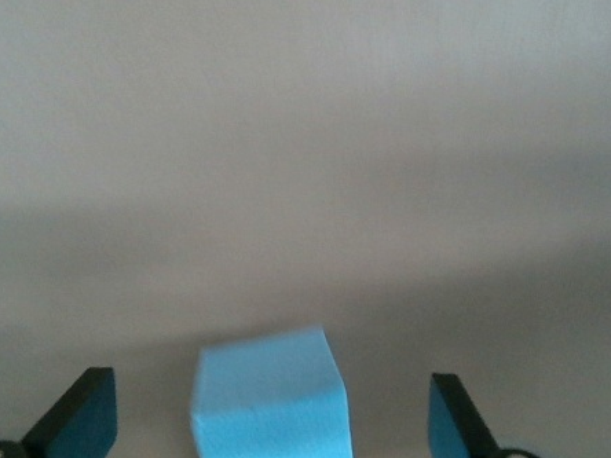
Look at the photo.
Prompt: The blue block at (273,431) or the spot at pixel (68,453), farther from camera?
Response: The blue block at (273,431).

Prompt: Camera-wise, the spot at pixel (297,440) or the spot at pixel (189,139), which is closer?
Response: The spot at pixel (297,440).

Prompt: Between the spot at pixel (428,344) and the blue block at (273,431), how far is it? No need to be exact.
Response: 4 inches.

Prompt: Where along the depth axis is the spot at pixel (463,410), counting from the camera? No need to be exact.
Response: 5 inches.

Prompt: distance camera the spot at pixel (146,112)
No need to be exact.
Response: 9 inches.

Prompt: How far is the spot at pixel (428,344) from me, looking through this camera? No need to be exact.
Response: 10 inches.

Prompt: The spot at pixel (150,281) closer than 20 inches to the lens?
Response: Yes.

